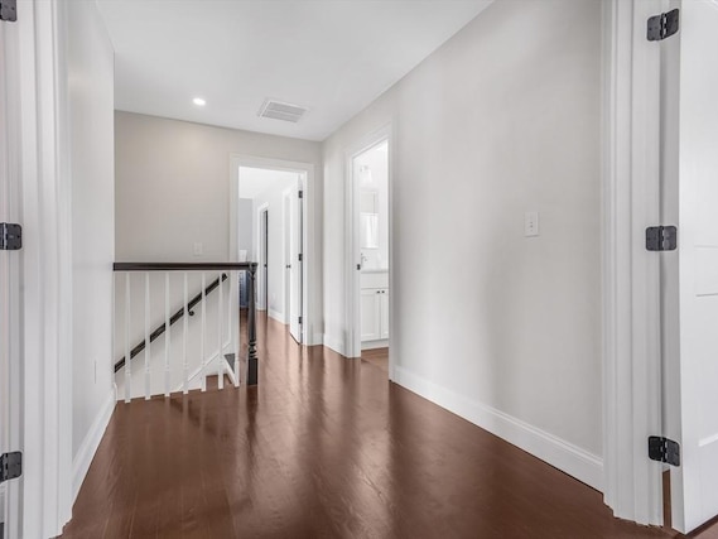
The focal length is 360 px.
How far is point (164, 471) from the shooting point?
1663mm

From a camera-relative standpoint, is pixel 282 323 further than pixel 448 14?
Yes

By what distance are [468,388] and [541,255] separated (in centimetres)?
95

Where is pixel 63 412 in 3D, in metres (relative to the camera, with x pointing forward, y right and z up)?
(1.29, -1.08, -0.52)

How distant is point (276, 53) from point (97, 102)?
1186 mm

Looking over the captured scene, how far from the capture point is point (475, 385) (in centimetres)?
222

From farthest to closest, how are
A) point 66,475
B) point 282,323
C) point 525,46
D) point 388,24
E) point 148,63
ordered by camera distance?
point 282,323 > point 148,63 > point 388,24 > point 525,46 > point 66,475

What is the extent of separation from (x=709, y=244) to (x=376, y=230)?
11.2 ft

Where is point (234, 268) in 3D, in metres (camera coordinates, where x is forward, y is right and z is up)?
(2.87, -1.01, 0.01)

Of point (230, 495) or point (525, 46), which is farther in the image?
point (525, 46)

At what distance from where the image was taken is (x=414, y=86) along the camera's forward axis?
8.99 ft

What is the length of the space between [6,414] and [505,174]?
2.37m

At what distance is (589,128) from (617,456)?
1342 mm

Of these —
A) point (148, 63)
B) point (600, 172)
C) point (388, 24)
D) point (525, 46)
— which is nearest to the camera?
point (600, 172)

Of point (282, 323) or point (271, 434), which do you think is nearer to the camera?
point (271, 434)

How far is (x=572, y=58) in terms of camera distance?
1.66m

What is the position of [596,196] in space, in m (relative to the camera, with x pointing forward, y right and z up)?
(1.57, 1.02, 0.31)

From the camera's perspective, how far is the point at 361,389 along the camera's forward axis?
9.19ft

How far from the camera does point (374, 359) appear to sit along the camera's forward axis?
12.2ft

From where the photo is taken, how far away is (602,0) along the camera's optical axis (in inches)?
56.7

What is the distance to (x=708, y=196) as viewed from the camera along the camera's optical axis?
138 centimetres

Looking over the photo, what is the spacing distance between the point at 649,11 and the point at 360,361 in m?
3.11

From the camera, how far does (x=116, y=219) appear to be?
3.41m
